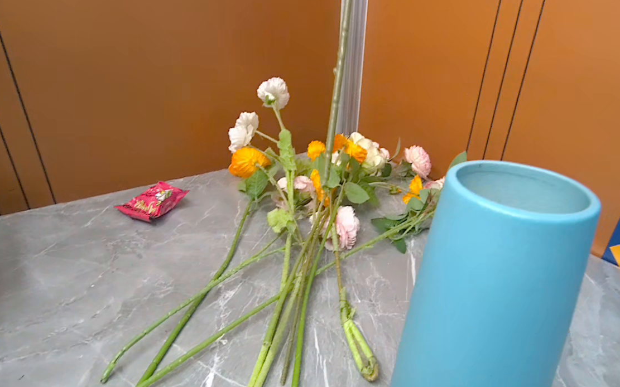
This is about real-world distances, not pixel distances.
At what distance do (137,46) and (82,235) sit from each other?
0.314 m

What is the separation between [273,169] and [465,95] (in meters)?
0.384

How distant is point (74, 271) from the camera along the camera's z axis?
0.472 meters

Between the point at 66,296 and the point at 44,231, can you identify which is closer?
the point at 66,296

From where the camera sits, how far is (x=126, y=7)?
2.147ft

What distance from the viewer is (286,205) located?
59.1cm

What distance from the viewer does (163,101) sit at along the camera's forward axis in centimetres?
73.1

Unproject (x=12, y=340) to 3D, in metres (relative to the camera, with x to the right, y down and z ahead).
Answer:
(-0.280, 0.133, 0.377)

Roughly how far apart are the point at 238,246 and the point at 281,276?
8.9cm

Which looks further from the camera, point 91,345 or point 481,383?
point 91,345

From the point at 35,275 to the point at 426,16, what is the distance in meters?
0.736

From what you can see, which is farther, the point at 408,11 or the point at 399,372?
the point at 408,11

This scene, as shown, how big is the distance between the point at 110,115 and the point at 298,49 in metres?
0.389

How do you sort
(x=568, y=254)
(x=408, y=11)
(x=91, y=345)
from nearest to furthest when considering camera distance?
(x=568, y=254) < (x=91, y=345) < (x=408, y=11)

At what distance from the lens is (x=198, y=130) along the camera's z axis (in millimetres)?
783

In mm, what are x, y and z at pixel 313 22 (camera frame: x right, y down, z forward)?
(12, -340, 844)

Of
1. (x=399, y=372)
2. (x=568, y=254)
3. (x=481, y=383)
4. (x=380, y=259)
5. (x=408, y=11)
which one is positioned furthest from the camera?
(x=408, y=11)

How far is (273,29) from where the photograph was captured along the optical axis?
2.630 feet

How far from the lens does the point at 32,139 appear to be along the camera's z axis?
64.1cm

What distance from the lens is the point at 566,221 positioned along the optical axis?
0.145 m

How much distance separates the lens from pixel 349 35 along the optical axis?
89.0 cm

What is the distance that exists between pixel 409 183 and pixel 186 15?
1.603ft

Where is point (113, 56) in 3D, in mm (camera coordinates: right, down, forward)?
(-314, -204, 665)
